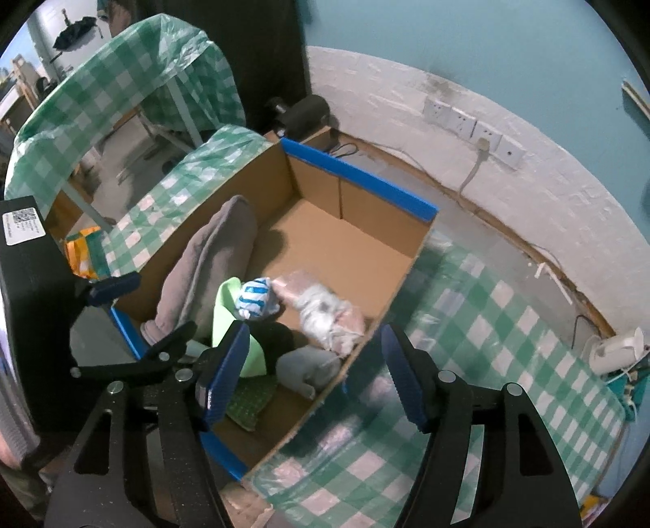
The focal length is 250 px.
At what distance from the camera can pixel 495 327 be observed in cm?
25.5

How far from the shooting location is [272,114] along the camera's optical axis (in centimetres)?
84.6

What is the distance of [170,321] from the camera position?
236 millimetres

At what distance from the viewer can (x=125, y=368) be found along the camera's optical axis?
0.344 ft

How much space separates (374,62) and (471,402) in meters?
0.888

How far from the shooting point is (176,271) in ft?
0.823

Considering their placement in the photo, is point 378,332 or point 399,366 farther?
point 378,332

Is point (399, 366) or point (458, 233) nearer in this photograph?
point (399, 366)

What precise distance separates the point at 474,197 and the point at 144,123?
1643 mm

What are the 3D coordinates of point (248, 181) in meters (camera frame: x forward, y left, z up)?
(0.304, 0.084, 0.105)

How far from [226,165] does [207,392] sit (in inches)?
18.65

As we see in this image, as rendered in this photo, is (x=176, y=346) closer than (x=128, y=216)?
Yes

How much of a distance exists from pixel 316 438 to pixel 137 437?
23.2cm

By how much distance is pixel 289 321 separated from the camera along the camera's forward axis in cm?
30.4

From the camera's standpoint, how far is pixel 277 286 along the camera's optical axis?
0.930 ft

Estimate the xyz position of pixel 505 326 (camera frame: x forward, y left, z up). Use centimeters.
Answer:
(25.2, -25.1, -8.4)

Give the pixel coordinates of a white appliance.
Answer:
[618,349]

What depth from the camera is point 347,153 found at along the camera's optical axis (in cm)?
95.2
